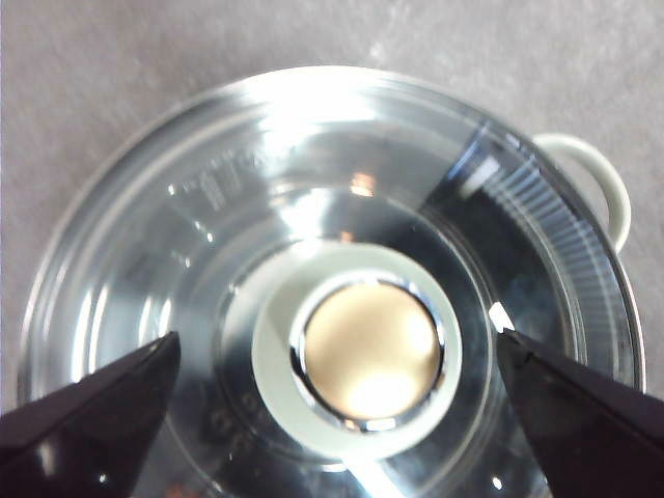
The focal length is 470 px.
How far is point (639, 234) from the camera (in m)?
0.360
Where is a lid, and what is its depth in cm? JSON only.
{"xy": [388, 284], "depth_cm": 14.2}
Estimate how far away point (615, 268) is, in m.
0.207
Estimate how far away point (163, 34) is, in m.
0.357
